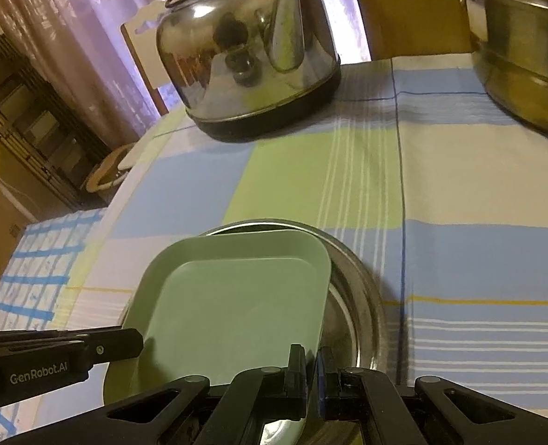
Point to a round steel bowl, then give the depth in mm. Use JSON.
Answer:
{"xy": [357, 308], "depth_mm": 204}

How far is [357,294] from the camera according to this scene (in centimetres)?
20.9

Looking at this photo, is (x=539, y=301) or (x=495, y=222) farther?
(x=495, y=222)

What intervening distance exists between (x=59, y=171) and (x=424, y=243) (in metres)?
2.119

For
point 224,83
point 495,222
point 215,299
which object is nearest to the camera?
point 215,299

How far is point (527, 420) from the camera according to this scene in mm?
51

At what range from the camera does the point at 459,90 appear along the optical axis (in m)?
0.366

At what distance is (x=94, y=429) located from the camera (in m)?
0.056

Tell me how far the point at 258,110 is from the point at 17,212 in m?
1.677

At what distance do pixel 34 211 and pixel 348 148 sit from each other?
73.06 inches

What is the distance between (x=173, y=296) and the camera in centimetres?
20.8

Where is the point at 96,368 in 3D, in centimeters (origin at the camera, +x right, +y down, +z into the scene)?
(-17.3, 13.1, 27.8)

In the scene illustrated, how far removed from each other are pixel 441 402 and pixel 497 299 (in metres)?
0.170

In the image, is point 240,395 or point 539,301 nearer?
point 240,395

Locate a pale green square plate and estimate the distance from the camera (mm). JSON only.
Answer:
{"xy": [236, 308], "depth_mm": 187}

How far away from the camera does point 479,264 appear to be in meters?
0.218

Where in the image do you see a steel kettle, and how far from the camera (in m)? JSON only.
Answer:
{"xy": [250, 70], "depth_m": 0.366}

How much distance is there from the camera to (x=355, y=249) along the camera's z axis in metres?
0.269

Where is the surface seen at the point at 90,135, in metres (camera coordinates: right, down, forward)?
(-1.174, -0.586, 1.962)

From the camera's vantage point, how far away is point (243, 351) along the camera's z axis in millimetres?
169
